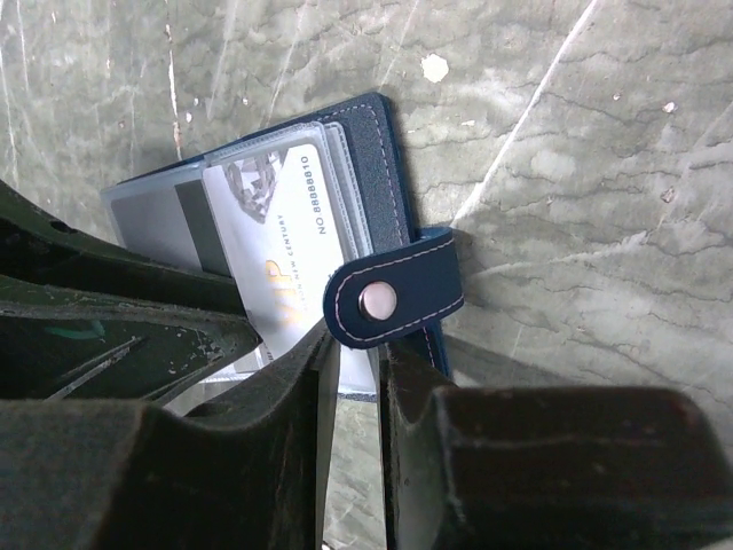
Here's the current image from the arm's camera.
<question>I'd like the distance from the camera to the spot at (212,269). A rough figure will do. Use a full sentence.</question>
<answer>The distance from the camera to the spot at (212,269) is 19 cm.</answer>
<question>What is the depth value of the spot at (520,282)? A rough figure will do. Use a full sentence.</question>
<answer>The camera sees the spot at (520,282) at a depth of 12 cm.</answer>
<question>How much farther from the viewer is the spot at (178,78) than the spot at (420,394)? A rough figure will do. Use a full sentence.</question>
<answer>The additional distance from the camera to the spot at (178,78), beyond the spot at (420,394), is 10 cm.</answer>
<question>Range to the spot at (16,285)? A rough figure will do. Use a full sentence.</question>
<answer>The distance between the lens and the spot at (16,285) is 14 cm.</answer>
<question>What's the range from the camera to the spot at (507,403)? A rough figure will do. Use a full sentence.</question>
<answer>The distance from the camera to the spot at (507,403) is 3 cm.</answer>
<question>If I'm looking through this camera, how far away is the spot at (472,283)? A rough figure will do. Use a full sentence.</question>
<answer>In this image, the depth of the spot at (472,283) is roughly 13 cm.</answer>
